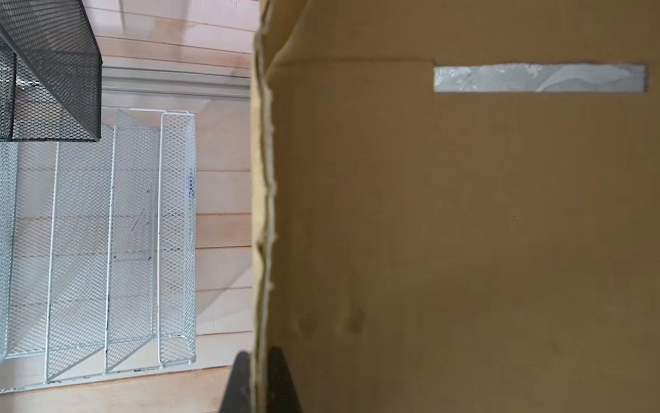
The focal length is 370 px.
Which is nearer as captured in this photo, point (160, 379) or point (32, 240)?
point (32, 240)

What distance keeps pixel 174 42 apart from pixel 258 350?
511 millimetres

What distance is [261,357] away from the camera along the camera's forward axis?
82 millimetres

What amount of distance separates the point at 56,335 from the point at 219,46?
47.2 centimetres

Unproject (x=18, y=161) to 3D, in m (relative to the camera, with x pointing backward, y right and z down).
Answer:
(-0.472, -0.472, -0.062)

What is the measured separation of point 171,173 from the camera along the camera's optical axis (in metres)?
0.51

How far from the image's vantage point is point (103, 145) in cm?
52.3

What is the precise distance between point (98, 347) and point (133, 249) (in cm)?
14.0

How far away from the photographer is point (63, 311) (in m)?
0.50

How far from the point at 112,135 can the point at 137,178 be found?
0.08 meters

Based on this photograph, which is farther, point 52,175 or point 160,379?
point 160,379

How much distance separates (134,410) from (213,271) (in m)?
0.23

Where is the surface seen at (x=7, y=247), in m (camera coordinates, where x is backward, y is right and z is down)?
(-0.460, -0.468, 0.059)

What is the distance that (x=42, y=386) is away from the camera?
1.667 feet

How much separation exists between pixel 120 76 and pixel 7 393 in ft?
1.57

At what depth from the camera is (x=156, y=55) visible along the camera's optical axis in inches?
20.22

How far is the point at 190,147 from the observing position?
50.2cm

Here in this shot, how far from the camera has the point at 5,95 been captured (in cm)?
35.0

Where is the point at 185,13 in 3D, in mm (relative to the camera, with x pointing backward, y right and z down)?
(-411, -181, -226)

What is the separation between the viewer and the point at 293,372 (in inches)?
5.35
